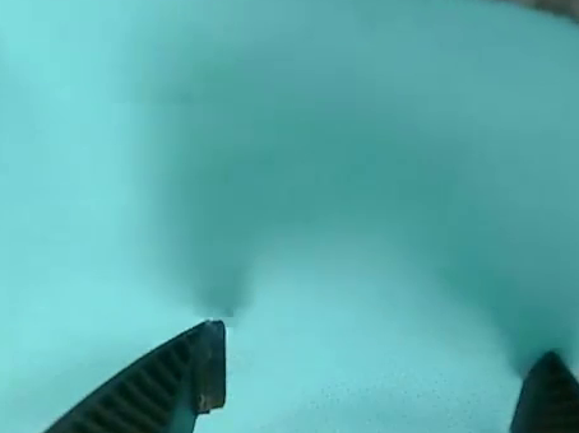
the cloth at 267,157 depth from viewpoint (inches): 5.2
camera range to pixel 531,192 (inches): 5.1
depth at pixel 487,415 (inches): 5.5
measured depth of pixel 300,61 (inches): 5.0
